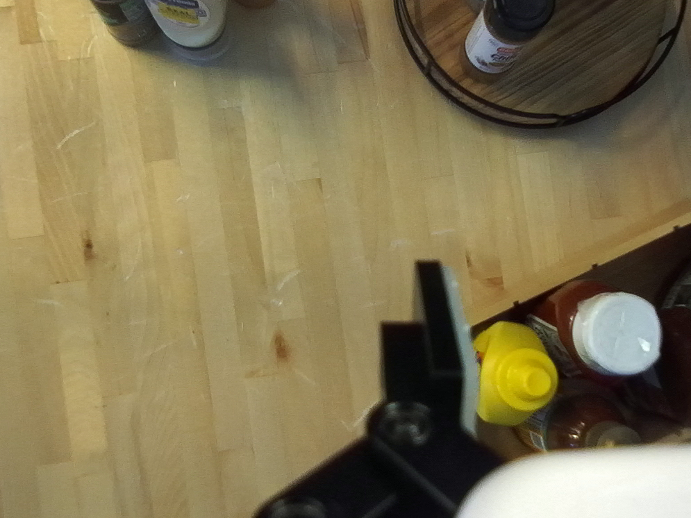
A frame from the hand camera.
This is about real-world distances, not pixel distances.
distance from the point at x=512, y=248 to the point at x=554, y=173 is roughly 0.075 meters
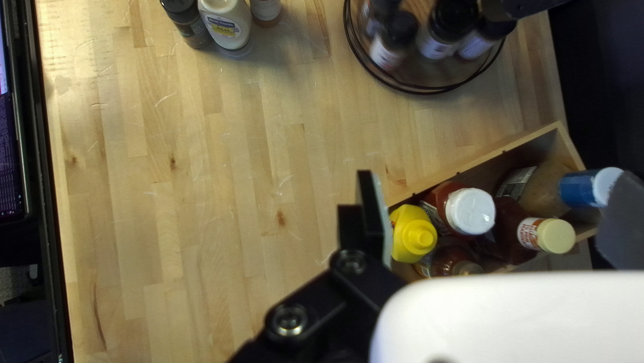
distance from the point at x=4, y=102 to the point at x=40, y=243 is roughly 0.199 meters
